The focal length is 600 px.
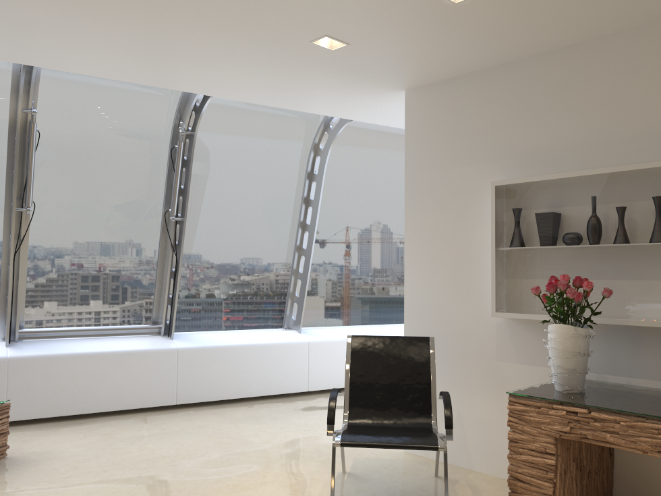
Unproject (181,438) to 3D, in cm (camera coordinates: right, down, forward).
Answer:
(-126, 161, 506)

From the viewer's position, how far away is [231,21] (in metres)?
3.60

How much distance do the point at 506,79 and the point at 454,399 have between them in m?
2.34

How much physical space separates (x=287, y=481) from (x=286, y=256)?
3445 mm

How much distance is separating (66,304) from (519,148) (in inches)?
180

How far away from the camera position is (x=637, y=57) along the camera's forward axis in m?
3.60

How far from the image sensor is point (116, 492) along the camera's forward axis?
3.78 m

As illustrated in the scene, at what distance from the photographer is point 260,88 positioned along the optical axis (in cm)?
487

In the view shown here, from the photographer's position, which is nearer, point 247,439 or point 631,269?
point 631,269

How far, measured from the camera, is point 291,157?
6.83 metres

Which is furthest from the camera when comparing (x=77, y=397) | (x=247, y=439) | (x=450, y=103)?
(x=77, y=397)

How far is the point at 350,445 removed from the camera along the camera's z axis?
3.43 m

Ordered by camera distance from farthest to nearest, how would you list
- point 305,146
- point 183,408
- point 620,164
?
1. point 305,146
2. point 183,408
3. point 620,164

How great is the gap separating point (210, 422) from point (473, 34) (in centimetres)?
406

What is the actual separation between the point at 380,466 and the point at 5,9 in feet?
12.6

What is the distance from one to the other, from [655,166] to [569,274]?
0.78 m

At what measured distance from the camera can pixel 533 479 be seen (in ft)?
10.3

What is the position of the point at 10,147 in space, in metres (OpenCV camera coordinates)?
(-2.89, -0.91, 5.40)

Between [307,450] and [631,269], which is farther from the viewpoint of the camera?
[307,450]

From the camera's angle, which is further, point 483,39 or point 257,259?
point 257,259

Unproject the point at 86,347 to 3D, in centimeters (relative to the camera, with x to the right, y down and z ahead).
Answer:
(-237, 96, 581)

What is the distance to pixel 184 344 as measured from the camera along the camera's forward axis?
6260mm

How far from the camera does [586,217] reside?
3.62 metres
